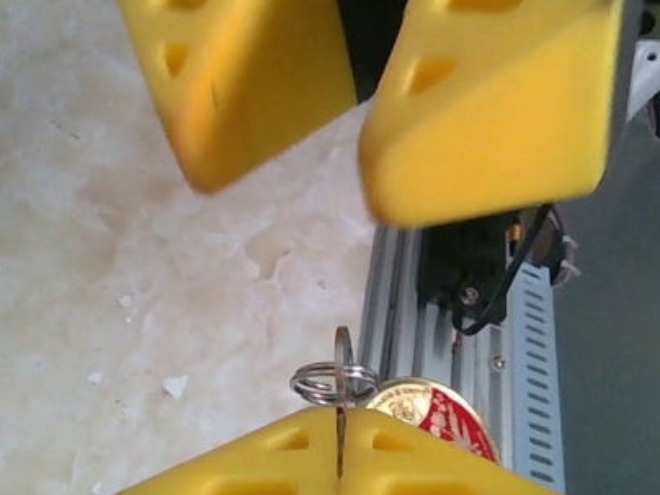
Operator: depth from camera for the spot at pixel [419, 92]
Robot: 7.9 cm
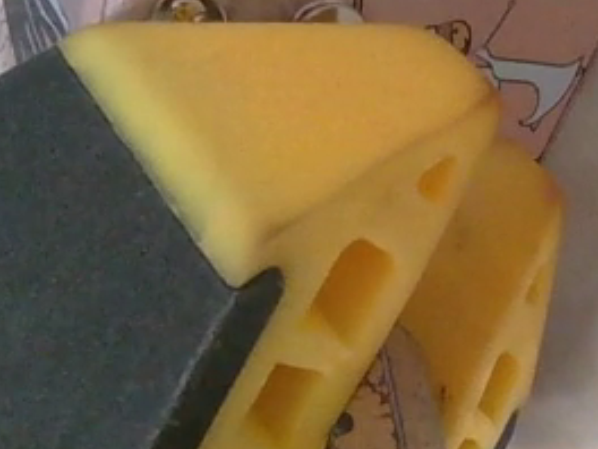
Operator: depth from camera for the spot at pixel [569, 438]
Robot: 16.1 cm
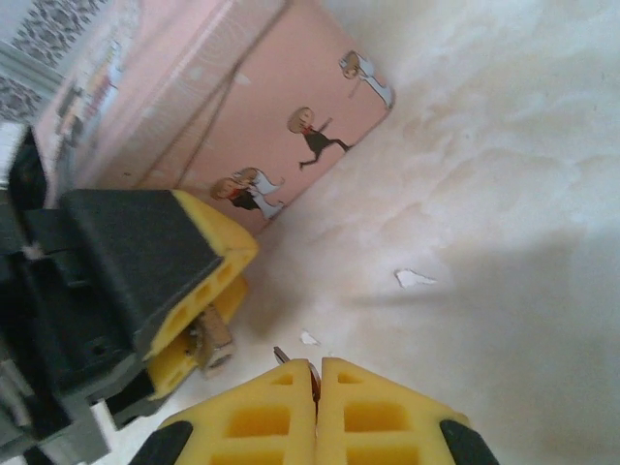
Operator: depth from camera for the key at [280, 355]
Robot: 16.5 cm
